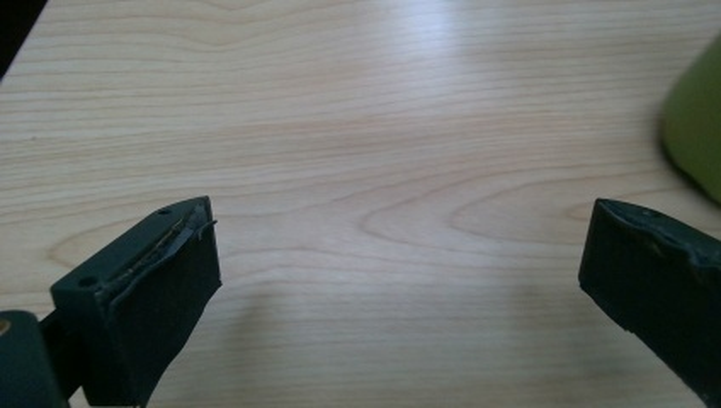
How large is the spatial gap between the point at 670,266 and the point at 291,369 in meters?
0.09

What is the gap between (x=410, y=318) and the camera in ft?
0.35

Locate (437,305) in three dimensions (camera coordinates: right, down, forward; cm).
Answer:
(2.2, 2.9, 10.7)

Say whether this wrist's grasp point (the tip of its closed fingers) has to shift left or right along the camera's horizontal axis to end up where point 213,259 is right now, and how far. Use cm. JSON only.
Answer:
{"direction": "left", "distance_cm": 4.2}

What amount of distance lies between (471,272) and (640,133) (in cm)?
8.8

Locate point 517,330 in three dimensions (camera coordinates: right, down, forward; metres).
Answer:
(0.044, 0.036, 0.103)

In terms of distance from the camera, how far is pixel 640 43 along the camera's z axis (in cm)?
15.9

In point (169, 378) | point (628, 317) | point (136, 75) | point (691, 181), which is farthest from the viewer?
point (136, 75)

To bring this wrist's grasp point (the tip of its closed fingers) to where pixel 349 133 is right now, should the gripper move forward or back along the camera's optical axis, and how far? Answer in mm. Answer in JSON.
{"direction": "forward", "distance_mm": 25}

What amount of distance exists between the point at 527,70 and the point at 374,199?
8.9cm

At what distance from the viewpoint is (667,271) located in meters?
0.07

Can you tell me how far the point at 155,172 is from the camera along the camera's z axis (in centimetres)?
13.1

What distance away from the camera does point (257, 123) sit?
0.14 m

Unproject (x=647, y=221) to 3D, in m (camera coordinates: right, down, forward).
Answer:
(0.056, 0.003, 0.071)

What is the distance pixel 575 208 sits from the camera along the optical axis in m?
0.12

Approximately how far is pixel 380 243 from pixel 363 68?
7.9 cm

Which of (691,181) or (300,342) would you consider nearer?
(300,342)

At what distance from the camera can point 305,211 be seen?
12.3cm

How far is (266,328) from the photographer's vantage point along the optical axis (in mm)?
105

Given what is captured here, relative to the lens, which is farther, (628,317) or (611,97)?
(611,97)

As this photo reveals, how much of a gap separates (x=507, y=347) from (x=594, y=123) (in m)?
0.09

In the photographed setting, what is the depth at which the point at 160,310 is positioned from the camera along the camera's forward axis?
0.07 meters

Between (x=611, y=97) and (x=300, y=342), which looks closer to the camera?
(x=300, y=342)

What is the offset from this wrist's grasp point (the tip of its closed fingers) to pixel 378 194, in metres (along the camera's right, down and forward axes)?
(-0.004, -0.011, 0.012)

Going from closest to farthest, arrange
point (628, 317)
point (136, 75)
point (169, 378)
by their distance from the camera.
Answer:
point (628, 317), point (169, 378), point (136, 75)

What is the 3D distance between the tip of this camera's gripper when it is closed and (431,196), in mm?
21

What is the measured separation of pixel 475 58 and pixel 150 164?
136 millimetres
